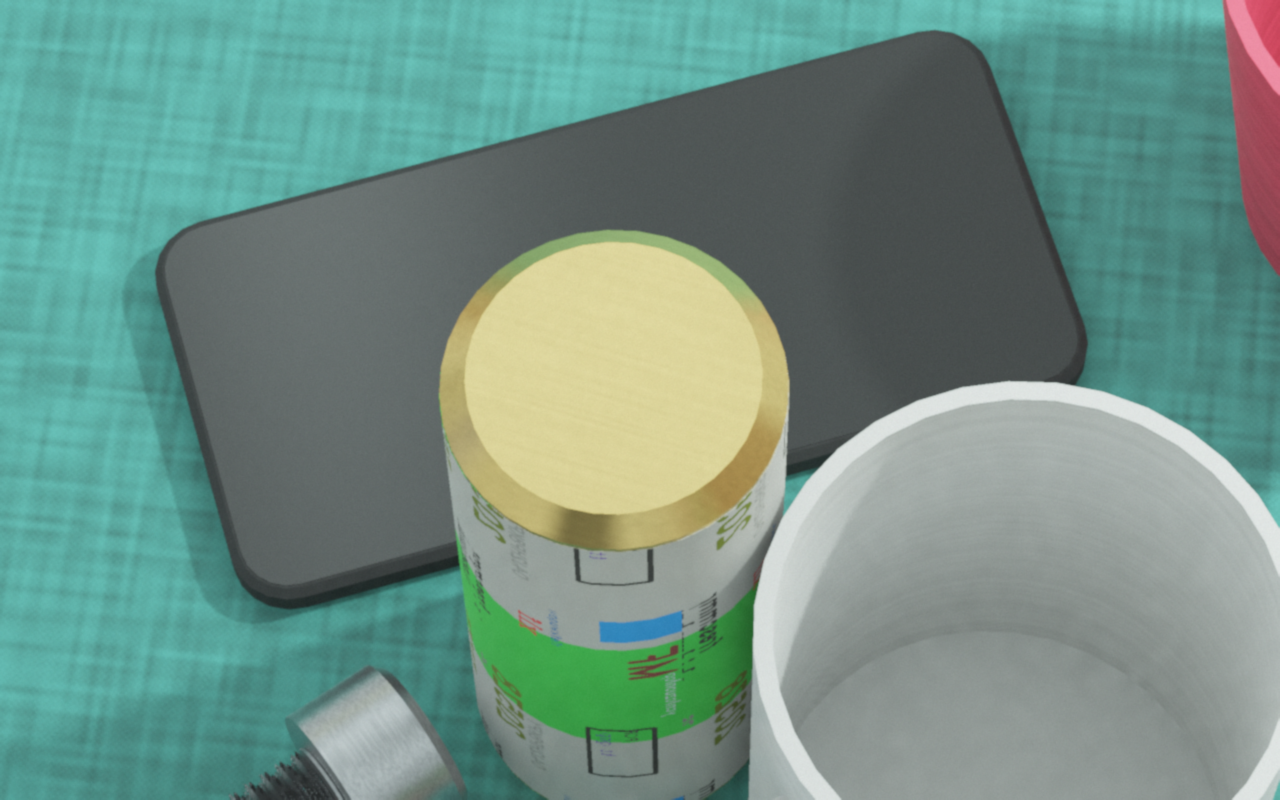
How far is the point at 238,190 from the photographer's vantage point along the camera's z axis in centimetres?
86.1

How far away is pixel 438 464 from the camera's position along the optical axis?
2.720 ft

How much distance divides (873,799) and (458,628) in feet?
0.265

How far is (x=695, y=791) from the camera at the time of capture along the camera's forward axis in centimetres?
80.1

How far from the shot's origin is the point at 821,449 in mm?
830

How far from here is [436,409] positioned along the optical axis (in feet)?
2.735

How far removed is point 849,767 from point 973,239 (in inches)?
4.07

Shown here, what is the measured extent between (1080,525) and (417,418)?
0.131 m

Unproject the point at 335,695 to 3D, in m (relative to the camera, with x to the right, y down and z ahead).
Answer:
(-0.052, 0.051, 0.792)

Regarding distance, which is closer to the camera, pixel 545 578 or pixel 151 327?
pixel 545 578

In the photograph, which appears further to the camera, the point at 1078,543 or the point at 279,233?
the point at 279,233

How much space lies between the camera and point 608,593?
70.7 cm

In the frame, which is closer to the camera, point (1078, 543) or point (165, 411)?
point (1078, 543)

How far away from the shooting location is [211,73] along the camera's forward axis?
0.871m

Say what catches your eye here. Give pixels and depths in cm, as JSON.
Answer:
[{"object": "phone", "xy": [746, 172], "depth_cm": 85.2}]

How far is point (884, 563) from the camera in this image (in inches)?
30.54

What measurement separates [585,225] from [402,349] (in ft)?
0.135

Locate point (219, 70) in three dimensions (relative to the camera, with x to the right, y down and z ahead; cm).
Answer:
(-7.9, -6.2, 87.1)
